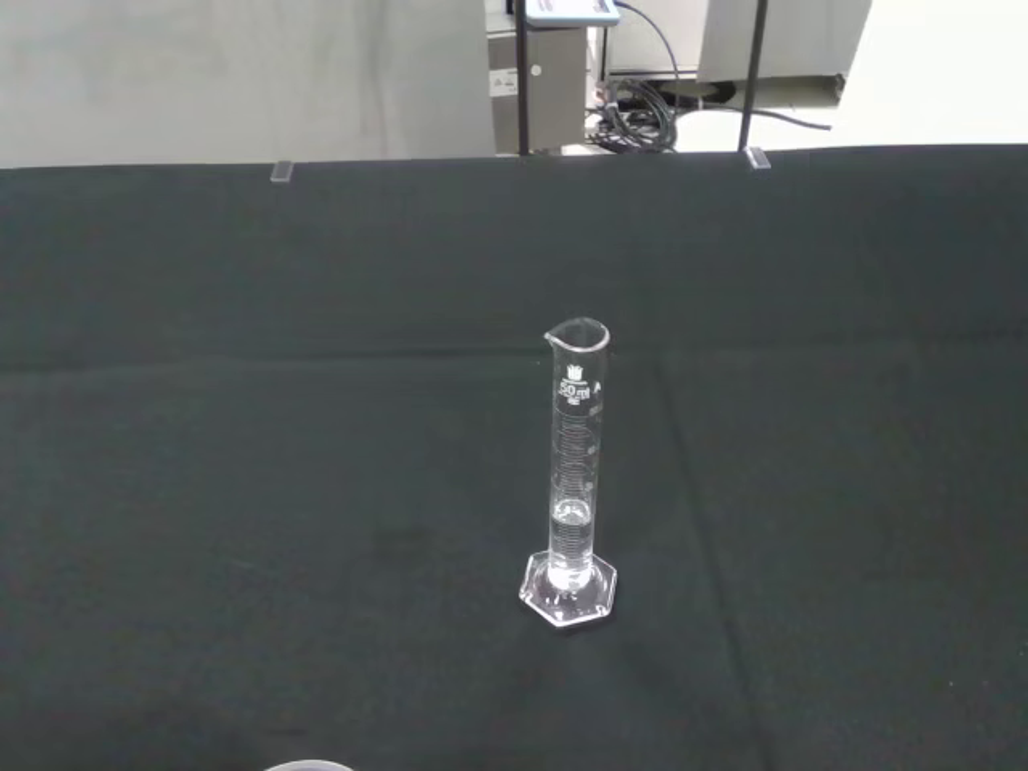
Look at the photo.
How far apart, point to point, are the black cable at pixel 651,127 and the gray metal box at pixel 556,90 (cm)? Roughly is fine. 54 cm.
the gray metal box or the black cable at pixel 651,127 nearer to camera The gray metal box.
